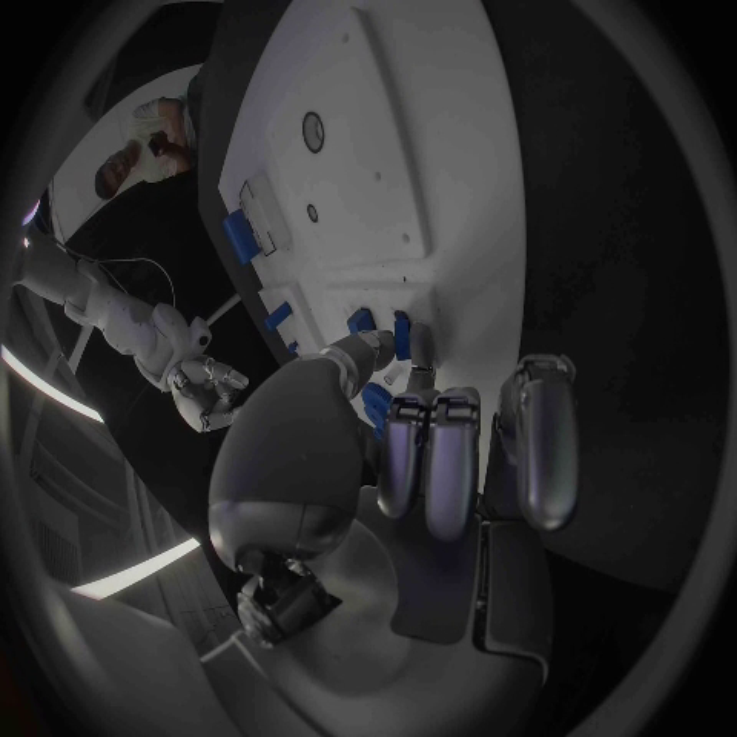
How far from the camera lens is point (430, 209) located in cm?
9.4

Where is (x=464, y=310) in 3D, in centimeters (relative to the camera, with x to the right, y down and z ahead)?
(5.5, -2.7, 11.5)

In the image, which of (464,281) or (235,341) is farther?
(235,341)

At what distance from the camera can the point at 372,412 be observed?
0.253m

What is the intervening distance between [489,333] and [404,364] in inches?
3.43

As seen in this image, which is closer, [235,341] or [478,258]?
[478,258]

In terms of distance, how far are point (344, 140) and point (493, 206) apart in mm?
83

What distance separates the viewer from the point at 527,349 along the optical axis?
10.2 cm

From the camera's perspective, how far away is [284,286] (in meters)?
0.245

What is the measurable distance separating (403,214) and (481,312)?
6.1 centimetres

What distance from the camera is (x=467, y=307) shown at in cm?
11.2

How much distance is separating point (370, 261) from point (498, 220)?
8.1 cm

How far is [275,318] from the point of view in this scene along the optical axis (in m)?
0.250

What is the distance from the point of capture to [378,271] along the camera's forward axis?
143mm

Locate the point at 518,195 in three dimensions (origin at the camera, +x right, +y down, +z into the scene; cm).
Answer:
(6.2, -5.8, 6.3)

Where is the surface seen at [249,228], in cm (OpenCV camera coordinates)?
(-16.4, -15.2, 22.9)

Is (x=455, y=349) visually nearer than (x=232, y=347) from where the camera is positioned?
Yes

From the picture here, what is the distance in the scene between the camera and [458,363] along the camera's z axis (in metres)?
0.141

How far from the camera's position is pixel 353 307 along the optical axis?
176mm

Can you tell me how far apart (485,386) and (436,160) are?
116mm

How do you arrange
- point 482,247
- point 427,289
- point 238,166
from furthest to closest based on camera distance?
1. point 238,166
2. point 427,289
3. point 482,247

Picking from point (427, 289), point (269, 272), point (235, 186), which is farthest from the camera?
point (269, 272)

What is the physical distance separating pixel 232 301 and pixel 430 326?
4.963ft
